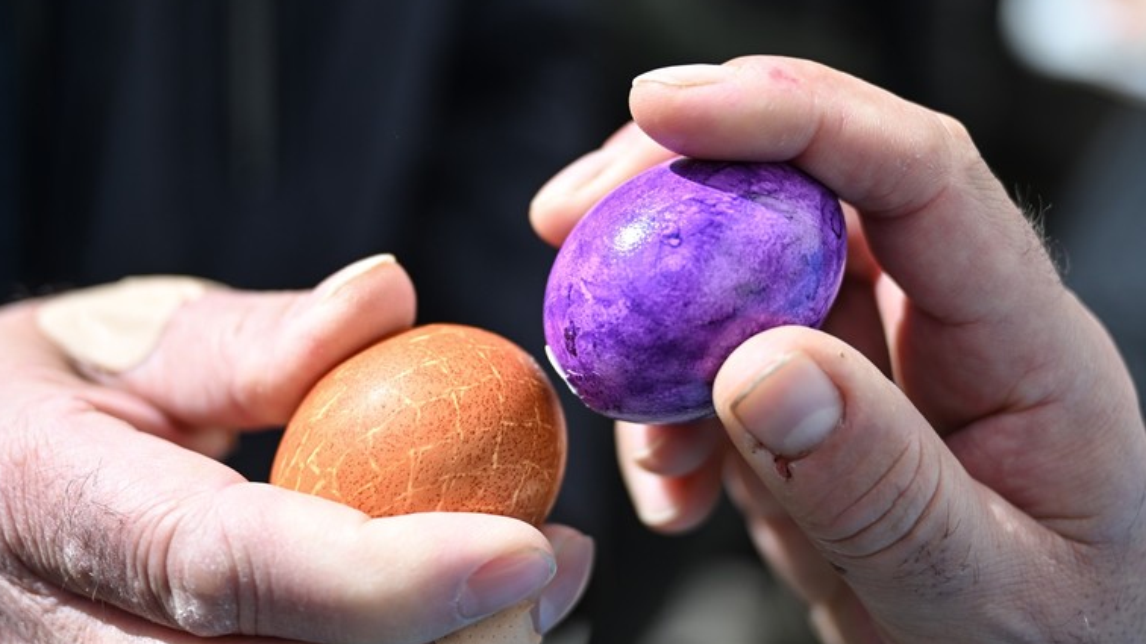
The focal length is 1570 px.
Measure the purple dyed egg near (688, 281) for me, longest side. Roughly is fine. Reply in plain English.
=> About 6 cm.
